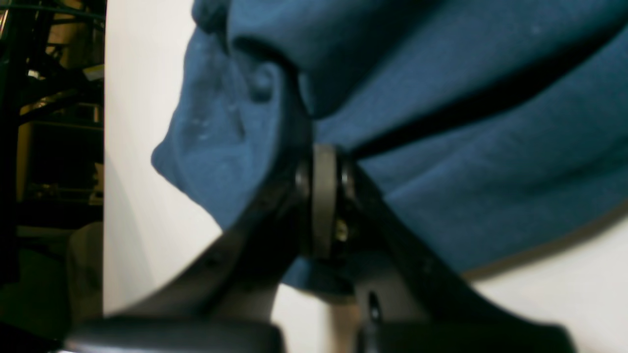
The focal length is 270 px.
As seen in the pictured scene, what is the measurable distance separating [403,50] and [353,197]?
2.67 inches

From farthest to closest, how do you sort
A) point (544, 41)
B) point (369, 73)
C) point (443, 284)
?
1. point (369, 73)
2. point (544, 41)
3. point (443, 284)

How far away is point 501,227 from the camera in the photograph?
0.10 meters

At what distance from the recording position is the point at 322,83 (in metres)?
0.12

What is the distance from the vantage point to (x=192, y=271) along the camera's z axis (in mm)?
60

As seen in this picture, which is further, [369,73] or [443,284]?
[369,73]

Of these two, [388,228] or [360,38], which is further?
[360,38]

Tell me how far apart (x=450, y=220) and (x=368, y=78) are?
0.07 m

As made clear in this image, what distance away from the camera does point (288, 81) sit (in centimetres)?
12.8

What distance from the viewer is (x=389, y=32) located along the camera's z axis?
0.11m

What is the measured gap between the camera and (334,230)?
9.9cm

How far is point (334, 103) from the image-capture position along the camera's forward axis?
128mm

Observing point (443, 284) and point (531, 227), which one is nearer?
point (443, 284)

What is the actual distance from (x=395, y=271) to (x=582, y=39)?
92 mm

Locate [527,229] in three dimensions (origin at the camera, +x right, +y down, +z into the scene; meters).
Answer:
(0.072, 0.017, 0.091)

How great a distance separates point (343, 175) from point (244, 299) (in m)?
0.05

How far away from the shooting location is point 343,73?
11.9 centimetres

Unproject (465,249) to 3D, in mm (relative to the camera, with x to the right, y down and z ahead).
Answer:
(54, 26, 99)

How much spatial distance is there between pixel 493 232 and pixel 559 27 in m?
0.07

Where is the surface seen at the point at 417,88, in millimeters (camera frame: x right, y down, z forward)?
(39, -36, 107)

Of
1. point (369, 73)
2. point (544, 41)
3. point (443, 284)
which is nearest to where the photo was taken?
point (443, 284)

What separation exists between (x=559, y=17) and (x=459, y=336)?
100 millimetres

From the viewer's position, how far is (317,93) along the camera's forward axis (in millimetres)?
125
